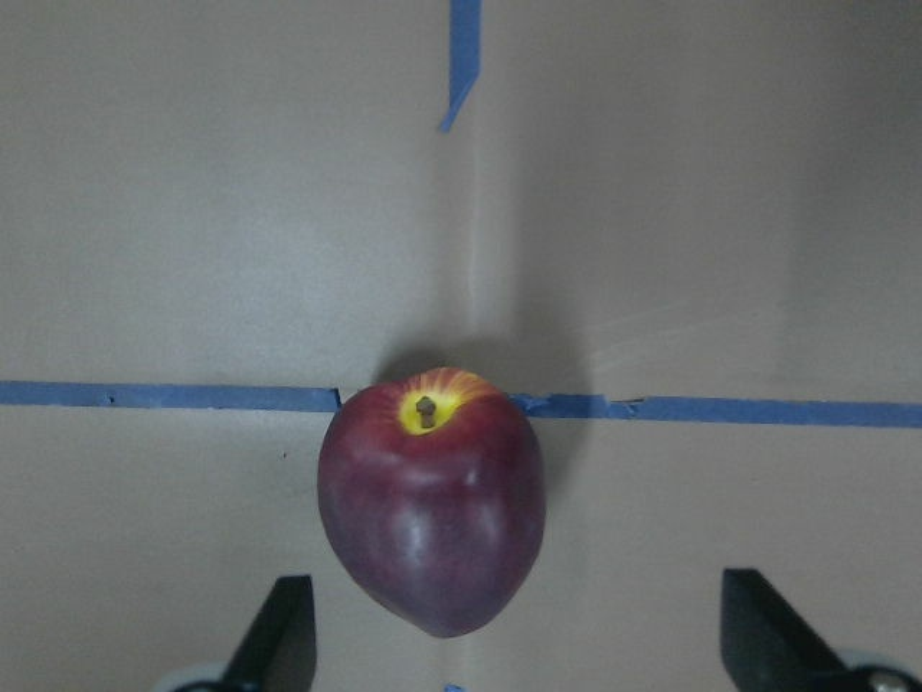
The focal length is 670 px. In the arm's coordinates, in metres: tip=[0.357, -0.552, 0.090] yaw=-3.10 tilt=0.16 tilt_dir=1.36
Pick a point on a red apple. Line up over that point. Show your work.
Red apple: pixel (430, 476)
Where the gripper would land: (510, 508)
Offset right in the picture ≈ -0.024 m
Offset up in the picture ≈ 0.010 m
Picture right, in the arm's axes = (cos(yaw), sin(yaw)) = (cos(-3.10), sin(-3.10)) = (-0.999, -0.042)
Picture up, in the arm's axes = (-sin(yaw), cos(yaw)) = (0.042, -0.999)
Move = offset right × picture right + offset up × picture up = -0.024 × (-0.999, -0.042) + 0.010 × (0.042, -0.999) = (0.024, -0.009) m
New position = tip + move = (0.357, -0.552) + (0.024, -0.009) = (0.381, -0.561) m
Distance to move = √(0.024² + (-0.009)²) = 0.026 m
Lined up before moving (within 0.02 m)? 0.026 ≥ 0.02, so no
